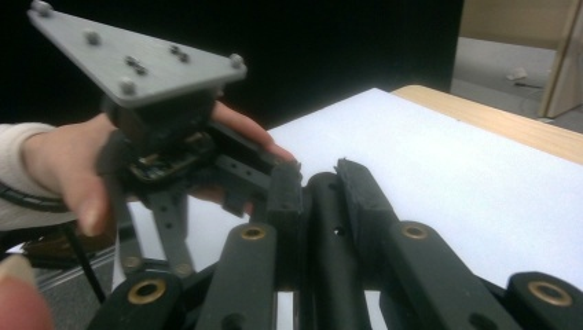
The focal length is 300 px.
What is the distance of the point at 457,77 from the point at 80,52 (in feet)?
7.74

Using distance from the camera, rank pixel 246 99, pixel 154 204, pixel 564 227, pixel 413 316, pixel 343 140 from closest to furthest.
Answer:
pixel 413 316
pixel 154 204
pixel 564 227
pixel 343 140
pixel 246 99

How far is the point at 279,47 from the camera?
1.04 meters

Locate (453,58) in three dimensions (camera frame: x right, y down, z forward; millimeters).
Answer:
(694, -459, 1278)

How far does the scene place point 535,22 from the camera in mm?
1356

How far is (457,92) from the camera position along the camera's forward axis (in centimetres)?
188.3

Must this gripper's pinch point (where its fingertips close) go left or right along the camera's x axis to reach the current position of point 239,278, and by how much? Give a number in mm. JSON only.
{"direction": "left", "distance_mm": 19}

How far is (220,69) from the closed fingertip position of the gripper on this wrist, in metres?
0.09

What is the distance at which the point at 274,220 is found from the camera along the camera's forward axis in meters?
0.08

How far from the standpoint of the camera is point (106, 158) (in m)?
0.16

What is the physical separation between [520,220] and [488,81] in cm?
202.6

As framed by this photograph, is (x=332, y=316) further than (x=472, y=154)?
No

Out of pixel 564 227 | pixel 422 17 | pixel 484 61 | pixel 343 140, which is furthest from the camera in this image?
pixel 484 61

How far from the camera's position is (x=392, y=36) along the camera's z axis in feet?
4.21

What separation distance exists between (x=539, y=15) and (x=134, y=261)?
1826 mm

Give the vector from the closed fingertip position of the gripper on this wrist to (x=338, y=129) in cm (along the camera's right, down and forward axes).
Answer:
(6.7, -6.3, 36.9)

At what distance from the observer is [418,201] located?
0.32m

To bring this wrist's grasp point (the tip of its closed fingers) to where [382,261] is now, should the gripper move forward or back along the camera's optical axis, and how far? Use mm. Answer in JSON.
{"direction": "back", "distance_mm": 37}

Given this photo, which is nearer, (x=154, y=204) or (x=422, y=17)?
(x=154, y=204)

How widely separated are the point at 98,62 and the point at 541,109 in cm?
191.6

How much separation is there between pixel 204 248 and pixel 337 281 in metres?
0.29

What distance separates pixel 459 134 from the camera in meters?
0.41

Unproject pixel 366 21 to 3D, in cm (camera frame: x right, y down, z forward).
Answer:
(29.8, -57.4, 118.7)

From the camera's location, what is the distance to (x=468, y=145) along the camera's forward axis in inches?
15.21

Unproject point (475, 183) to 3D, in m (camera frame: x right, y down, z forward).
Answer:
(0.202, 0.020, 0.328)

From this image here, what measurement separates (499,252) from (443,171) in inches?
4.73

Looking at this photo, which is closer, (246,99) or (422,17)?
(246,99)
